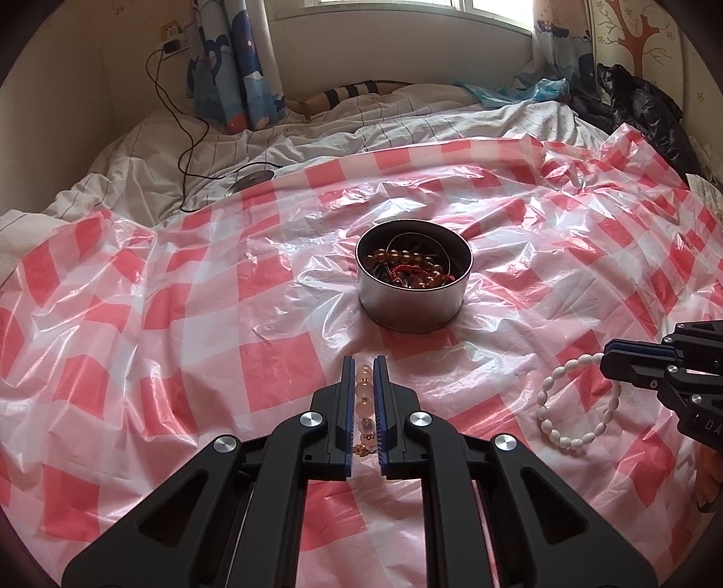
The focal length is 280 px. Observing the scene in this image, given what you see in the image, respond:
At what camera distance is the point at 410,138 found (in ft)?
1.78

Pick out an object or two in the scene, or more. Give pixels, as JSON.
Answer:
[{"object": "round metal tin", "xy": [414, 289]}, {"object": "white oval-bead bracelet", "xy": [574, 407]}]

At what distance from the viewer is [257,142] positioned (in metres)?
0.59

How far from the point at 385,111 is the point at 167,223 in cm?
60.7

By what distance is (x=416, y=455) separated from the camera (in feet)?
0.23

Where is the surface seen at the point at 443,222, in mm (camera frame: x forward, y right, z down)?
(318, 101, -87)

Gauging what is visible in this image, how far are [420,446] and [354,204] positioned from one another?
12.31 inches

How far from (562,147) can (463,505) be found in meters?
0.73

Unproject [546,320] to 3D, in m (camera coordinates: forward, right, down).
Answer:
(0.202, 0.162, 0.022)

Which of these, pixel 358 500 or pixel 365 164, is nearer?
pixel 358 500

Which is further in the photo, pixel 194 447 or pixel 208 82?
pixel 208 82

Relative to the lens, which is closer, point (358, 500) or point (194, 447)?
point (358, 500)

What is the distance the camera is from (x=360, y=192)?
35.7 centimetres

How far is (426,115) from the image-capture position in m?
0.65

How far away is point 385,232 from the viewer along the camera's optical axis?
0.849 feet

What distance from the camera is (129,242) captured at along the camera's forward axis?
32.0 centimetres

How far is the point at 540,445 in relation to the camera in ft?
0.44

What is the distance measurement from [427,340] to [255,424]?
142 millimetres
